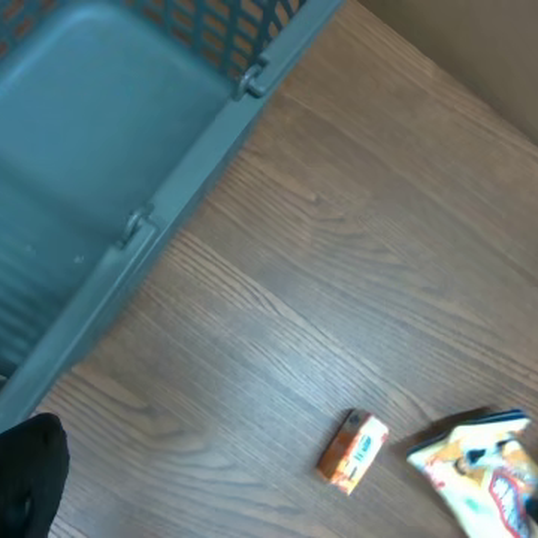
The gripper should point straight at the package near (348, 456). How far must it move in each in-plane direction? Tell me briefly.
I'd say 0.034 metres right and 0.300 metres down.
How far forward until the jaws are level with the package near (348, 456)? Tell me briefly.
Close to 0.275 metres.
